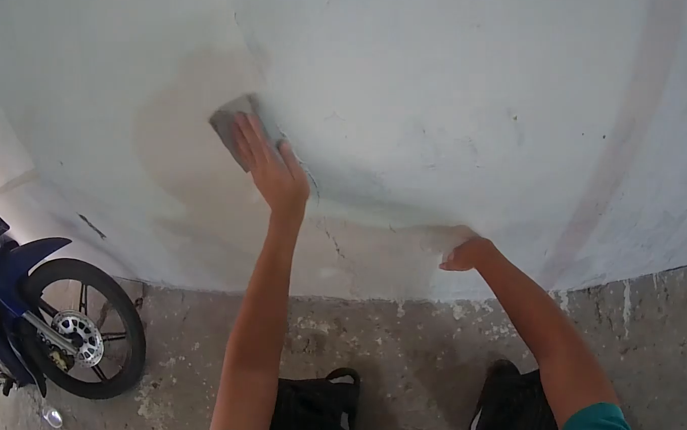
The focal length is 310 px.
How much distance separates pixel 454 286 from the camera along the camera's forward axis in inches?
32.44

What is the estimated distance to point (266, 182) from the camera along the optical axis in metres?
0.44

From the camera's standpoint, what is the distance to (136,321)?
2.847 feet

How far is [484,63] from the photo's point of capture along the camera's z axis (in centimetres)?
29.4

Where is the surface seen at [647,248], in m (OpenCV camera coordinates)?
(0.801, 0.102, 0.522)

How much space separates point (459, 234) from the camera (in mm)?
579

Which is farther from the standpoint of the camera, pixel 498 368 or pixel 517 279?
pixel 498 368

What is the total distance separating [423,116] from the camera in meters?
0.37

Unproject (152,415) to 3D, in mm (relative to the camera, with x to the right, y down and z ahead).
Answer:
(-671, 696, 754)

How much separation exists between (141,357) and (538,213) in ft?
4.20

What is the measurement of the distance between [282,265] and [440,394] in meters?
0.59

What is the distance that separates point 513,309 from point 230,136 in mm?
468

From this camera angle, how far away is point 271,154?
1.399ft

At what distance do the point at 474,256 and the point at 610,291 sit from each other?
2.149 feet

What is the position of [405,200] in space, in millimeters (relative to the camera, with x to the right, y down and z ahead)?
(103, -24, 509)

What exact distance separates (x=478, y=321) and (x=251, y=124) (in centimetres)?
75.3

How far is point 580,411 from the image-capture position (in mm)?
182

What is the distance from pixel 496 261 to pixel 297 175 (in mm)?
339

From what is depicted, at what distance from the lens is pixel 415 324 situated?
81.7 centimetres
